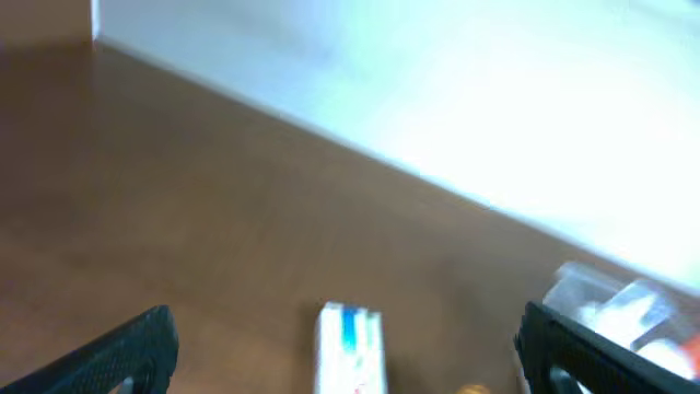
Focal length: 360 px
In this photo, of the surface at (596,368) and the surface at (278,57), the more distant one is the surface at (278,57).
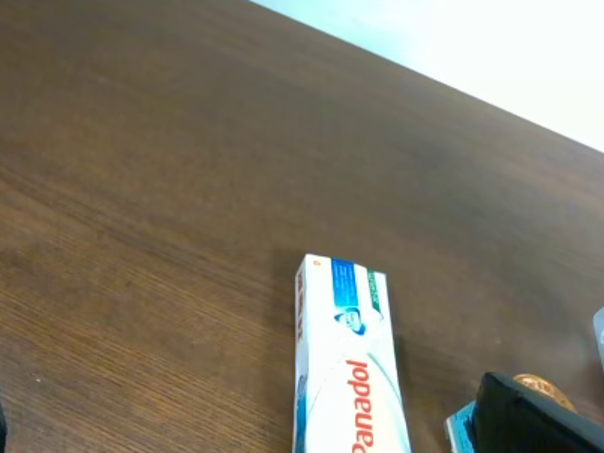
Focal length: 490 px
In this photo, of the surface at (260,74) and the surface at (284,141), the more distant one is the surface at (260,74).
